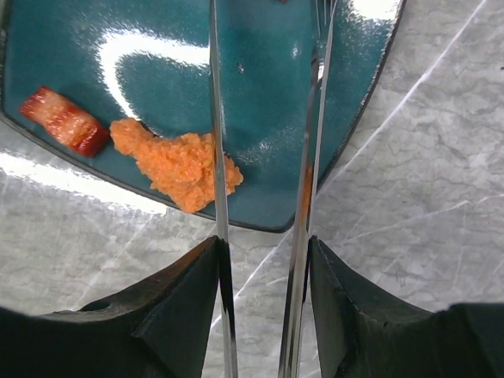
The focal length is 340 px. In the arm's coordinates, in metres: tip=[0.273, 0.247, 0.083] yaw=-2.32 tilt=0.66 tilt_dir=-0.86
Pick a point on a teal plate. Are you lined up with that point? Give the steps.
Teal plate: at (130, 57)
Spot straight below the gripper: (259, 217)
Offset right in the picture ~ -0.068 m
Offset up in the picture ~ 0.087 m
Picture right, in the arm's axes = (cos(yaw), sin(yaw)) = (cos(-2.32), sin(-2.32)) = (-0.681, -0.732)
Picture up, in the arm's axes = (-sin(yaw), cos(yaw)) = (0.732, -0.681)
Move = offset right * picture right + offset up * picture up = -0.068 * (-0.681, -0.732) + 0.087 * (0.732, -0.681) = (0.110, -0.009) m
Target = tip + move = (0.273, 0.247) + (0.110, -0.009) = (0.383, 0.238) m
Length of the move = sqrt(0.110**2 + (-0.009)**2) = 0.110 m
Lined up (within 0.02 m)? 0.110 >= 0.02, so no
